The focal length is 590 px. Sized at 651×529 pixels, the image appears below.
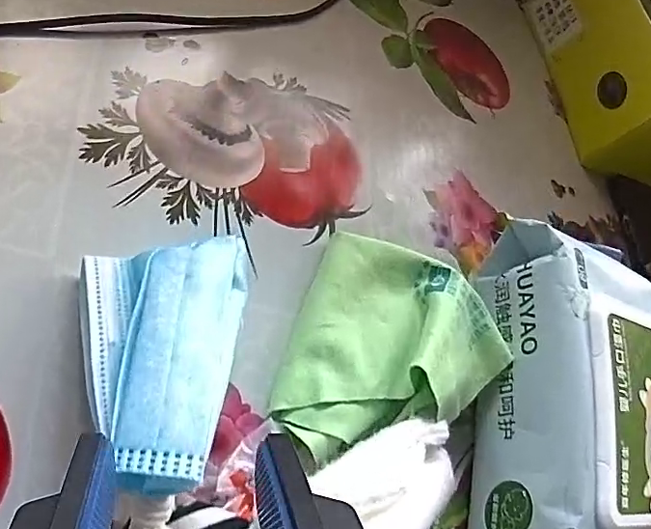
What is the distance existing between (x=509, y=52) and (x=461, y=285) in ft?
0.750

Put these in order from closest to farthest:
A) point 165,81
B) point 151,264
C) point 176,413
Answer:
point 176,413 → point 151,264 → point 165,81

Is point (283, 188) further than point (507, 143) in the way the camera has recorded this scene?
No

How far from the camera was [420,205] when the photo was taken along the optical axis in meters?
0.280

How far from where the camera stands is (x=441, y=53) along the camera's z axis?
1.111 ft

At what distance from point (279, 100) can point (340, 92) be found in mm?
37

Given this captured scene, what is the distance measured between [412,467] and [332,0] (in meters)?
0.241

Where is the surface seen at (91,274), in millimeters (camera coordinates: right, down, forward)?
(-74, 3, 178)

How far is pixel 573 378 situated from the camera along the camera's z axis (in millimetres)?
214

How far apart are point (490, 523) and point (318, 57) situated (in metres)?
0.225

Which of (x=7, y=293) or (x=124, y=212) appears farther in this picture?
(x=124, y=212)

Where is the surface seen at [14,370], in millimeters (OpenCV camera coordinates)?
(-98, 34, 169)

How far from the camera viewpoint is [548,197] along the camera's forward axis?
0.340 meters

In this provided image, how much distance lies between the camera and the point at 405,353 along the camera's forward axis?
0.729 ft

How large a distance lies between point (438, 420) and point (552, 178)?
0.665ft

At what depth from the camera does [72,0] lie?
228 mm

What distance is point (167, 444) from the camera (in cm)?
13.9

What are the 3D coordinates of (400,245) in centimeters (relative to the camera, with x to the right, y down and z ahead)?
(3.4, -0.8, 26.4)

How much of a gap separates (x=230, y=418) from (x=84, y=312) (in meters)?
0.064

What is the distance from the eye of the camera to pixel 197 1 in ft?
0.856

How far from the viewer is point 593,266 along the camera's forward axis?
240mm

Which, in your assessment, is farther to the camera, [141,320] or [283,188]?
[283,188]

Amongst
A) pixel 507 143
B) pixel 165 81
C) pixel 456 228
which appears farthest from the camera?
pixel 507 143
